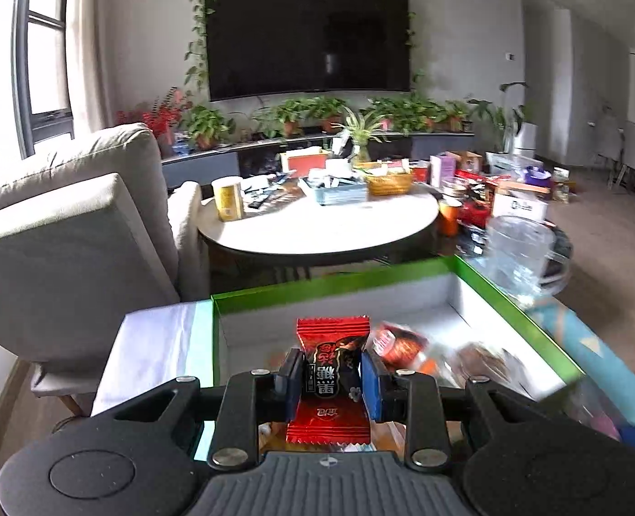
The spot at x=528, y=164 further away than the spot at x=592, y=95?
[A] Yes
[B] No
[B]
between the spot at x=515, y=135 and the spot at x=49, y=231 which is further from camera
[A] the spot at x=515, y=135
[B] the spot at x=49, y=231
[A]
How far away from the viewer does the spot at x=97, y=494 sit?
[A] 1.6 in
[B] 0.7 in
[A]
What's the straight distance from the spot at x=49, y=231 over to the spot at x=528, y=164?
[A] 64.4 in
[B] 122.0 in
[B]
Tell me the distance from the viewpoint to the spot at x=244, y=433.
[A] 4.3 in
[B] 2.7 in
[B]
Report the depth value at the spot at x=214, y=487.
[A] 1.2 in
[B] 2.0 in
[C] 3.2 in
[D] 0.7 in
[B]
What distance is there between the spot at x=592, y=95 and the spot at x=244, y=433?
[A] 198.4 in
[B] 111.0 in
[A]
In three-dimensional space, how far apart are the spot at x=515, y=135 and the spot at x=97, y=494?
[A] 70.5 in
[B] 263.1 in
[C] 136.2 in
[C]
